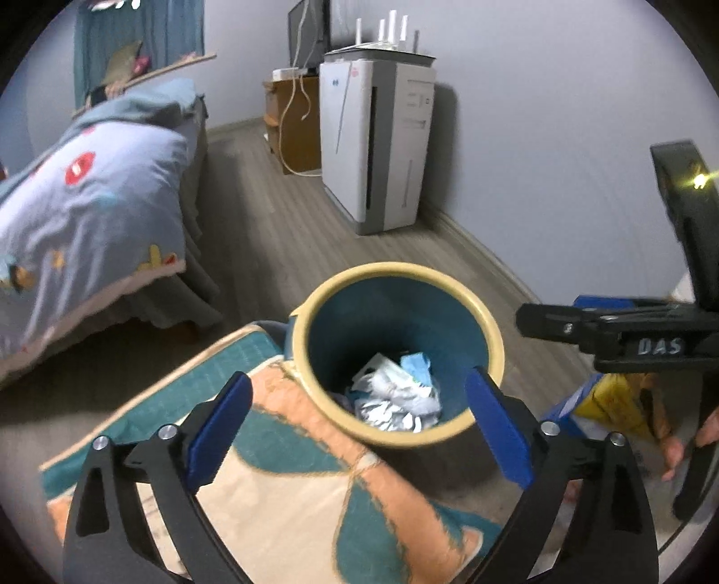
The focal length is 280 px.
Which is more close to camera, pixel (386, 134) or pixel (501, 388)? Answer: Pixel (501, 388).
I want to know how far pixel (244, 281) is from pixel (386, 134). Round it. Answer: Approximately 23 inches.
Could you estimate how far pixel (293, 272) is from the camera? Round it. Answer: Approximately 31 inches.
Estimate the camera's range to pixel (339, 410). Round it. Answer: Approximately 10 inches.
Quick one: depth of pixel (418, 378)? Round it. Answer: Approximately 18 inches.
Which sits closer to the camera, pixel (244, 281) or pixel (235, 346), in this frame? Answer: Pixel (235, 346).
